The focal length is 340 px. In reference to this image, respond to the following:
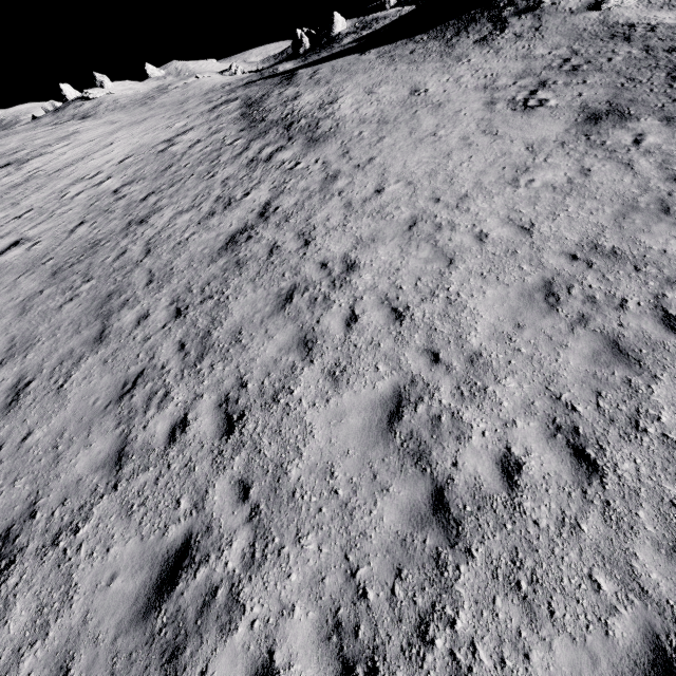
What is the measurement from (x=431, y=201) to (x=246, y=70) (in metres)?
91.6

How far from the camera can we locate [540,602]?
12.8 ft

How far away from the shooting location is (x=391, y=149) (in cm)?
1312

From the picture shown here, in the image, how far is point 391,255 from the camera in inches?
348

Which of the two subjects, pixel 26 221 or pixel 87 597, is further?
pixel 26 221

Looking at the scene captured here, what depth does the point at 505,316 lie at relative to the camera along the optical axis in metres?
6.81

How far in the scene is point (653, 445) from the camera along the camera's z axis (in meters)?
4.75

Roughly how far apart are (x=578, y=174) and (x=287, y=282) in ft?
28.7

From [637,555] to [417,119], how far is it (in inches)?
628

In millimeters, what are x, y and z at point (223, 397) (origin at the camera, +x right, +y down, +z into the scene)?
(-2322, 1209, 6848)

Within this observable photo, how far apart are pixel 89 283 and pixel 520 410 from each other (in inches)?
498

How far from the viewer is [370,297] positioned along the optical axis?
7.96 m

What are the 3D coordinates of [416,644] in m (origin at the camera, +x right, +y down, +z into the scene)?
(0.90, 3.50, 3.85)

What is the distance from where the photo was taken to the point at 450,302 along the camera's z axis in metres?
7.34

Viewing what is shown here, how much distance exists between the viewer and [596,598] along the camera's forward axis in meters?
3.83

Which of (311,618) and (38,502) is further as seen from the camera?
(38,502)

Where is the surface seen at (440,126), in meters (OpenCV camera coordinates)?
(4.15, -8.54, 13.63)

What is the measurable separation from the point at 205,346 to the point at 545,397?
6.99 m

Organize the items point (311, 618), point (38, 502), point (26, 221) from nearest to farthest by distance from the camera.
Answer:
1. point (311, 618)
2. point (38, 502)
3. point (26, 221)

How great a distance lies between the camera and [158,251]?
1145 cm

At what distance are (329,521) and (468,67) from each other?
2239 cm

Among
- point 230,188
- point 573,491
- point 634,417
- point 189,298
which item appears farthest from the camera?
point 230,188

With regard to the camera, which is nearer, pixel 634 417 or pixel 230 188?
pixel 634 417
